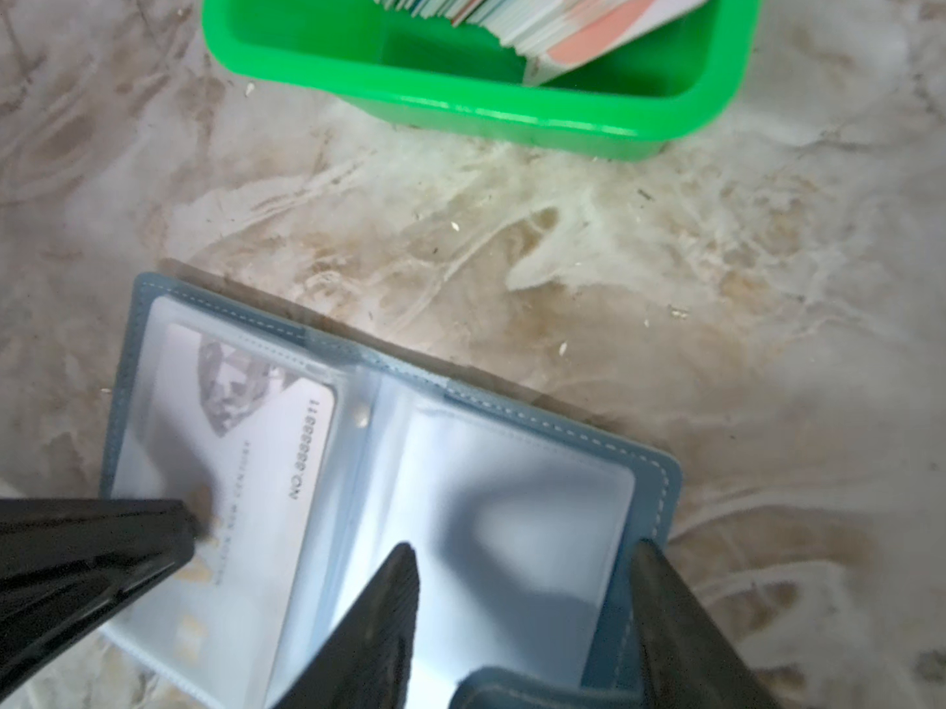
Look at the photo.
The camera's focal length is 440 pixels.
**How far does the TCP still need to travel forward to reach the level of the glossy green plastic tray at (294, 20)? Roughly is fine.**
0.05 m

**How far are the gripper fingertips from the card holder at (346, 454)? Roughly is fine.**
0.06 m

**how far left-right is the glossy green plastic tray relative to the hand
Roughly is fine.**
left by 0.05 m

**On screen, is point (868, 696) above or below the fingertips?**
below

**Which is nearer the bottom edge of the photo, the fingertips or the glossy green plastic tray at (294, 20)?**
the fingertips

